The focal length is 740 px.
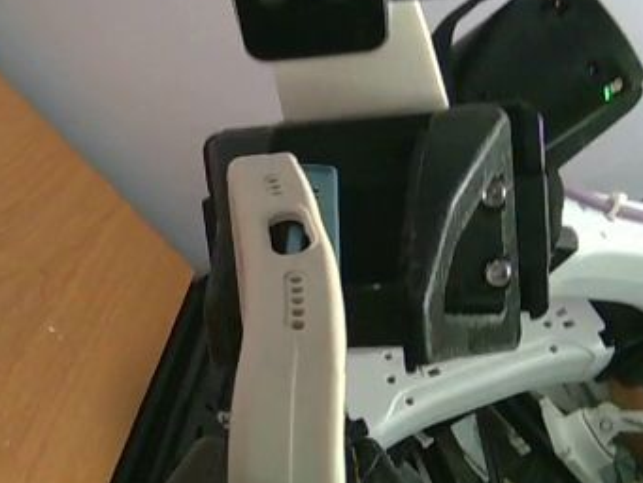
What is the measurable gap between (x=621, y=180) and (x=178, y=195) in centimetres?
45.9

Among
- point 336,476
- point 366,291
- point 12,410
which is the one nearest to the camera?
point 336,476

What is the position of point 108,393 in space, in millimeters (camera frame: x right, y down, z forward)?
(-163, 116, 559)

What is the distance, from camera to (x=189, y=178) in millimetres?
776

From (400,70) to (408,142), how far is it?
0.023 metres

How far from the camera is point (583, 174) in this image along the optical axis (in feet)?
2.483

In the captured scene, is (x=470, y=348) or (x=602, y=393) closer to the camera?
(x=470, y=348)

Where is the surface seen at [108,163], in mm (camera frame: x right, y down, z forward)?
(-226, -83, 768)

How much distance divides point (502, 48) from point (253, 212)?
0.198m

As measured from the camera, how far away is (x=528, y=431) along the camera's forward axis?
1.442 metres

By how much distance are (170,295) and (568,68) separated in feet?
1.683

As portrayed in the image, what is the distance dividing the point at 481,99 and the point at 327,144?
9.2cm

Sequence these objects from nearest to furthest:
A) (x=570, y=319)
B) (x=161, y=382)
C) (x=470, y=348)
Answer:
(x=470, y=348)
(x=570, y=319)
(x=161, y=382)

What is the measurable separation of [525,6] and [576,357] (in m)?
0.301

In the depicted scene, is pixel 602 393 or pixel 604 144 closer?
pixel 604 144

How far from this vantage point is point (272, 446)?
0.077m

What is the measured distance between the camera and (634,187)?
77.3cm

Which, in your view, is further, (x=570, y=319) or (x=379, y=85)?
(x=570, y=319)

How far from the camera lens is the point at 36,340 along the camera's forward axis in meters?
0.528

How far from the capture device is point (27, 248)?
57.9 cm

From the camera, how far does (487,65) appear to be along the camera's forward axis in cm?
27.6

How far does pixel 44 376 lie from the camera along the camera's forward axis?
51.2 cm

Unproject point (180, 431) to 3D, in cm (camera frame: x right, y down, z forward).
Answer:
(-11.4, 15.1, 59.1)
